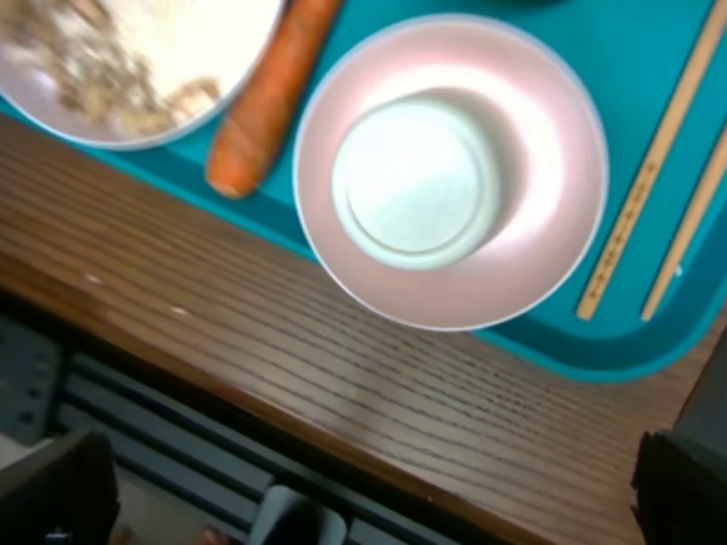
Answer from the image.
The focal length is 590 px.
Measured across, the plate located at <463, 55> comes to 5 inches.
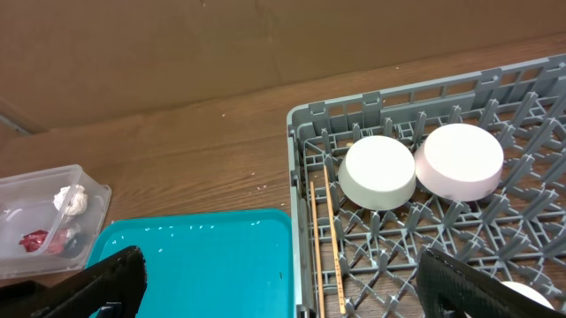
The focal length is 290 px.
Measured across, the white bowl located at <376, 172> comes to 4 inches.
